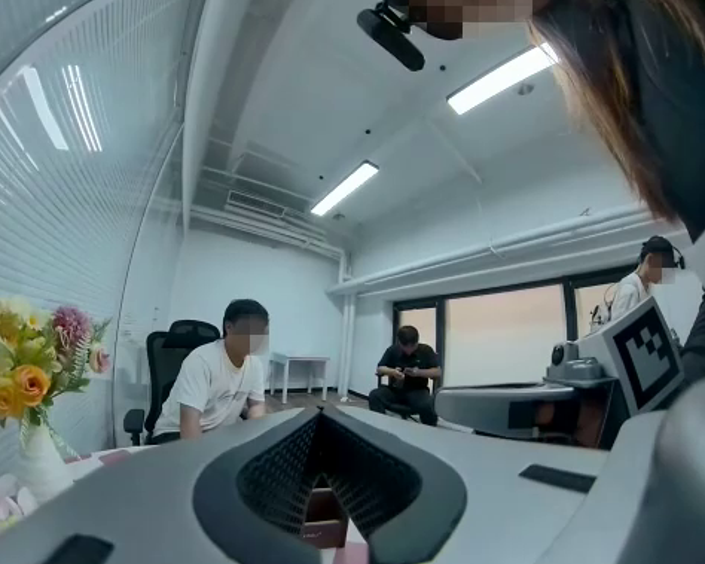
**Question:** How far away from the viewer does the white shirt at pixel (219, 383) sit?
A: 3 feet B: 12 feet C: 1 foot D: 6 feet
**Answer:** A

**Question:** Measure the white shirt at pixel (219, 383) to the spot at pixel (385, 405), straight line.
A: 6 feet B: 4 feet
**Answer:** A

**Question:** Is the spot at pixel (329, 287) further away from the camera than the spot at pixel (142, 302)?
A: Yes B: No
**Answer:** A

**Question:** How far is the spot at pixel (128, 274) from where the picture was taken? A rough figure will do.
**Answer:** 3 feet

**Question:** From where this photo was taken, how far away is the spot at pixel (259, 148)?
A: 5 feet B: 3 feet C: 8 feet
**Answer:** C

**Question:** Work out how far the spot at pixel (286, 179) is from the camera's viewpoint.
A: 34 feet B: 10 feet C: 19 feet D: 62 feet
**Answer:** B

**Question:** For the spot at pixel (385, 405) and the spot at pixel (326, 268), whose distance to the camera is larger?
A: the spot at pixel (385, 405) B: the spot at pixel (326, 268)
**Answer:** B

**Question:** Straight-line distance, the spot at pixel (326, 268) to the spot at pixel (259, 148)?
A: 14 feet B: 8 feet
**Answer:** B

